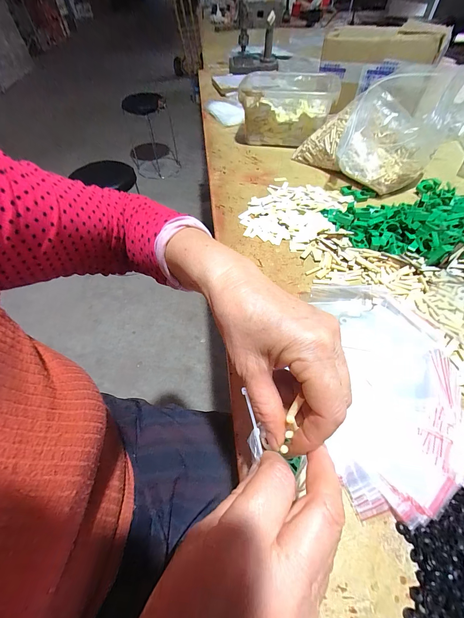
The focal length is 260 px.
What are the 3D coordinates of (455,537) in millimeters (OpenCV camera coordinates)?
(186, 191, 218)

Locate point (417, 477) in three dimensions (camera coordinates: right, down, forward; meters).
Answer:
(0.172, 0.156, 0.241)

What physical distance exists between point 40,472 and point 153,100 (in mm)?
1879

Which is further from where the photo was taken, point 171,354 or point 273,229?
point 171,354

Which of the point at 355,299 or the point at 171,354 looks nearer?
the point at 355,299

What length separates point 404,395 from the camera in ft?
0.942

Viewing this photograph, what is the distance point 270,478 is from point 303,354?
0.069 meters

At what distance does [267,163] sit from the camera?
640 millimetres

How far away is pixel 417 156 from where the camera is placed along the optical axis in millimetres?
570

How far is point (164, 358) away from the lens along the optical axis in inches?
43.72

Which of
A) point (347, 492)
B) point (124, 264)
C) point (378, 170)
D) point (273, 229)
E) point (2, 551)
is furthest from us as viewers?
point (378, 170)

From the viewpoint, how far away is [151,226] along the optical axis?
0.900 feet

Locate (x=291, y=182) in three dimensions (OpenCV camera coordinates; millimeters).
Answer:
(135, -287, 592)

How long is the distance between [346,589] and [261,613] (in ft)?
0.555

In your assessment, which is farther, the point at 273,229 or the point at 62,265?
the point at 273,229

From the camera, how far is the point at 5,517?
170 mm

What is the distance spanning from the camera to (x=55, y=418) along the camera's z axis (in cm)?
21.4

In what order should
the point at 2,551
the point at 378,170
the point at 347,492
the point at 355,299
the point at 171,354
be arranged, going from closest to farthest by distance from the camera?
the point at 2,551 → the point at 347,492 → the point at 355,299 → the point at 378,170 → the point at 171,354

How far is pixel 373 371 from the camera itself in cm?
30.6

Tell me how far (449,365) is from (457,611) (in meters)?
0.221

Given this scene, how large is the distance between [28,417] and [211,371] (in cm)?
89.6

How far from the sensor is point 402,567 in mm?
218

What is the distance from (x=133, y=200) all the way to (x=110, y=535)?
0.367 m
